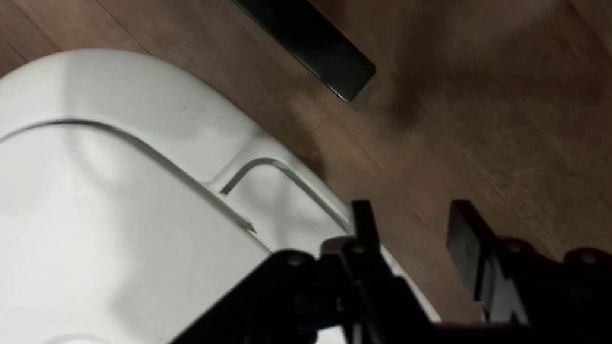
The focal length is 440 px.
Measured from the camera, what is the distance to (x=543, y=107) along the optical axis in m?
0.872

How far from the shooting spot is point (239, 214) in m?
0.227

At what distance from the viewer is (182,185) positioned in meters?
0.221

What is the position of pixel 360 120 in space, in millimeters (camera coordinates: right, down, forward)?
(107, -99, 842)

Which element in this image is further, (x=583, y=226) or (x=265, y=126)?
(x=583, y=226)

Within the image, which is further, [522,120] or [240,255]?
[522,120]

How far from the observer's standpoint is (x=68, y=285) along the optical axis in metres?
0.218

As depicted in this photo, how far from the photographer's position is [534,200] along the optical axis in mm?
893

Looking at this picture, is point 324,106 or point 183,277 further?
point 324,106

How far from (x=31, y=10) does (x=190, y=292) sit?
0.753m

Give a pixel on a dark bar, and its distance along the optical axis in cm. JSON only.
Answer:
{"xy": [310, 40], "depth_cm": 74.5}

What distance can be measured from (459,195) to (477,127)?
5.65 inches

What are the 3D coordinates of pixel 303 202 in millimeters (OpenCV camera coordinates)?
(-1, 17, 234)

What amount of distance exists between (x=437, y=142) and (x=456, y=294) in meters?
0.324

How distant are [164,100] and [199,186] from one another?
0.152ft

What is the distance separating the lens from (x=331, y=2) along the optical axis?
0.818 m

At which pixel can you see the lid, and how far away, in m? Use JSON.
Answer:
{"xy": [60, 211], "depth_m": 0.216}

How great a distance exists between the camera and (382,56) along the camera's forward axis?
836 mm

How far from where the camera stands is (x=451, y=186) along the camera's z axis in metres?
0.874
